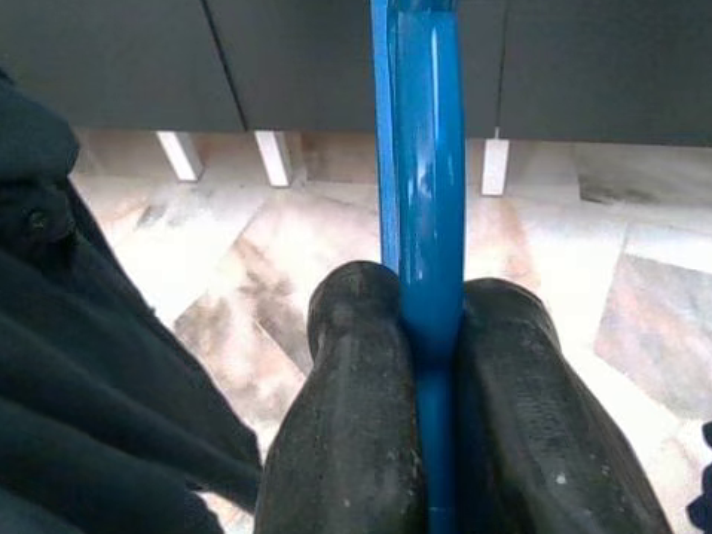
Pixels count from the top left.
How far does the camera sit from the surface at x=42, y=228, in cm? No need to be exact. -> 26 cm or so.
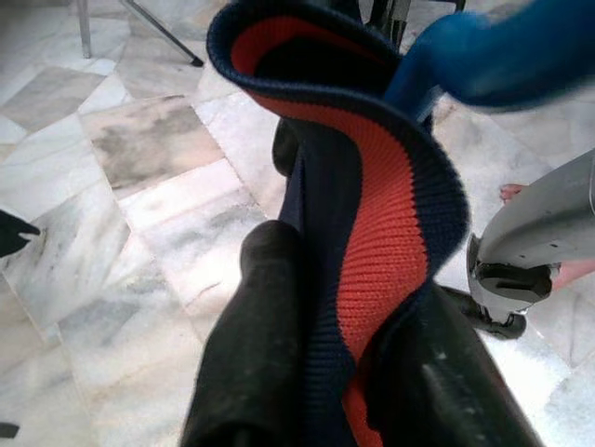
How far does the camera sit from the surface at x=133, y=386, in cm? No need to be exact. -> 80 cm or so.
